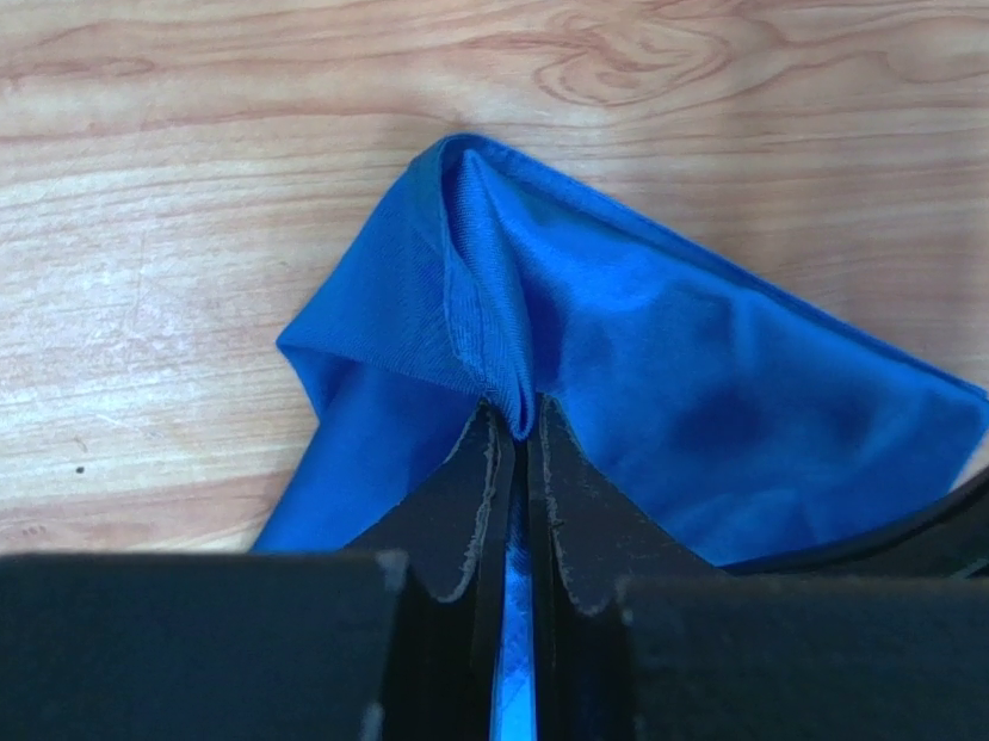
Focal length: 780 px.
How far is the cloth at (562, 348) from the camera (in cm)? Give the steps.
Real size: about 16.6 cm
Edge pixels: (278, 340), (914, 358)
Size in the image = sqrt((914 - 278)^2 + (358 - 340)^2) = 636 px
Distance = focal length * real size / size in the image = 780 * 16.6 / 636 = 20.4 cm
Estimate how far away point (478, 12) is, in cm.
16.6
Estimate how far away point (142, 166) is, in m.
0.160
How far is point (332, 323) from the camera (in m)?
0.171
